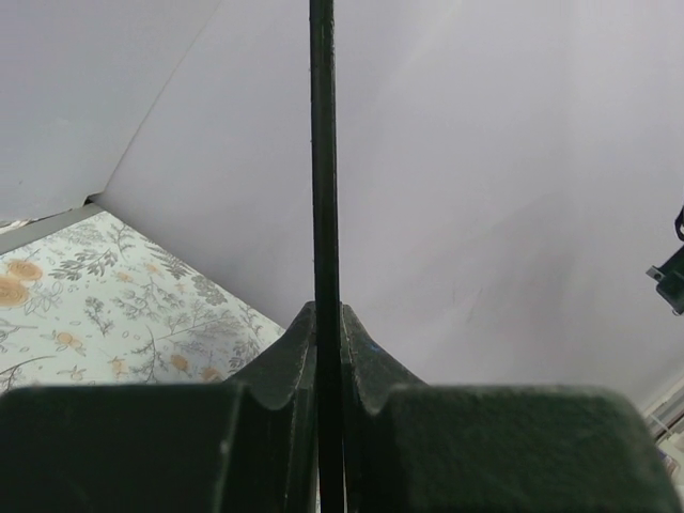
How big is the depth gap between the surface at column 392, row 285 and the surface at column 352, row 384 in millimeters? -> 613
What depth does the camera see the surface at column 88, row 405 at in millimeters? -> 34
How far is the surface at column 392, row 285 located from the surface at column 88, row 405 in millimeters? -> 671
What is the true 3D distance from the surface at column 514, row 183 to the surface at column 368, row 64 in millimeters? -> 288
